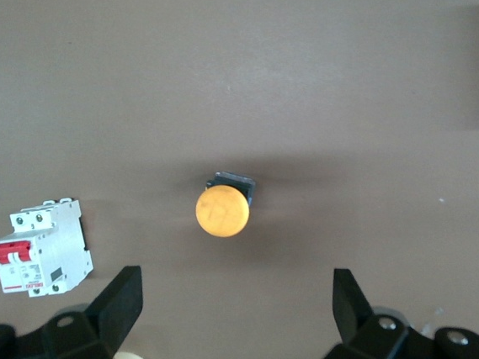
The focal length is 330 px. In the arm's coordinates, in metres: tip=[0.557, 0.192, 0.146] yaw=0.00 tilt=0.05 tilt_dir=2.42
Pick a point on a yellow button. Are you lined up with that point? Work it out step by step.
Yellow button: pixel (221, 205)
Spot straight below the gripper: (255, 206)
Error right in the image: about -0.020 m
Error up in the image: about 0.019 m
Image right, in the arm's axes = (cos(yaw), sin(yaw)) = (cos(0.00), sin(0.00)) = (1.000, 0.000)
Image up, in the arm's axes = (-sin(yaw), cos(yaw)) = (0.000, 1.000)
Move = error right * image right + error up * image up = -0.020 * (1.000, 0.000) + 0.019 * (0.000, 1.000) = (-0.020, 0.019) m
Goal = tip + move = (0.557, 0.192) + (-0.020, 0.019) = (0.537, 0.211) m
Distance to move = sqrt((-0.020)^2 + 0.019^2) = 0.028 m
Lined up (within 0.02 m)? 0.028 >= 0.02, so no
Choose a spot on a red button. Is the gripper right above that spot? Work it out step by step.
Red button: pixel (1, 250)
Spot straight below the gripper: (255, 206)
Error right in the image: about -0.196 m
Error up in the image: about -0.017 m
Image right, in the arm's axes = (cos(yaw), sin(yaw)) = (cos(0.00), sin(0.00)) = (1.000, 0.000)
Image up, in the arm's axes = (-sin(yaw), cos(yaw)) = (0.000, 1.000)
Move = error right * image right + error up * image up = -0.196 * (1.000, 0.000) + (-0.017) * (0.000, 1.000) = (-0.196, -0.017) m
Goal = tip + move = (0.557, 0.192) + (-0.196, -0.017) = (0.361, 0.175) m
Distance to move = sqrt((-0.196)^2 + (-0.017)^2) = 0.197 m
Lined up (within 0.02 m)? 0.197 >= 0.02, so no
